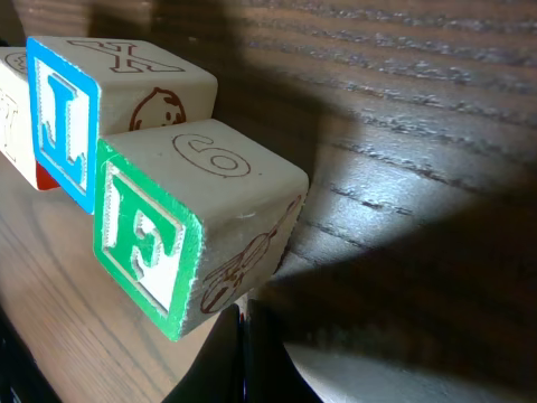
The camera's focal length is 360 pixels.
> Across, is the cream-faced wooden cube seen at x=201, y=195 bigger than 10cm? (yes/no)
No.
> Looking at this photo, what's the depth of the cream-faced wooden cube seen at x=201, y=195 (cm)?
6cm.
